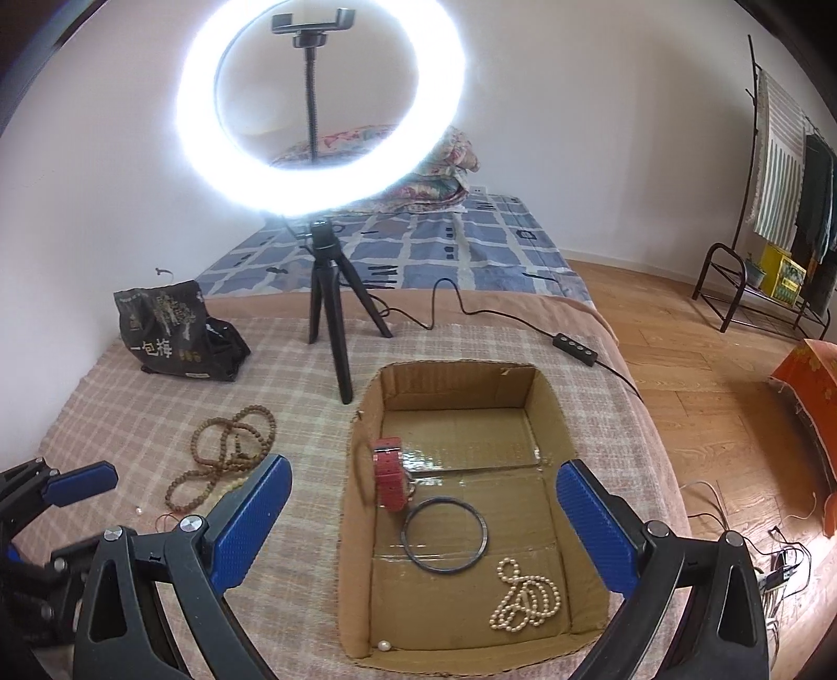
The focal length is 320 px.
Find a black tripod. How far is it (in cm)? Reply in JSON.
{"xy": [327, 308], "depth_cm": 33.9}
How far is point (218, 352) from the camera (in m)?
0.36
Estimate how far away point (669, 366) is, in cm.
88.6
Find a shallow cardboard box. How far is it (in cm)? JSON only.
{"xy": [455, 384], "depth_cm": 32.6}
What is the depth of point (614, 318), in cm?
110.7
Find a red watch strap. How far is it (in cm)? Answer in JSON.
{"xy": [390, 473], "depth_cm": 22.6}
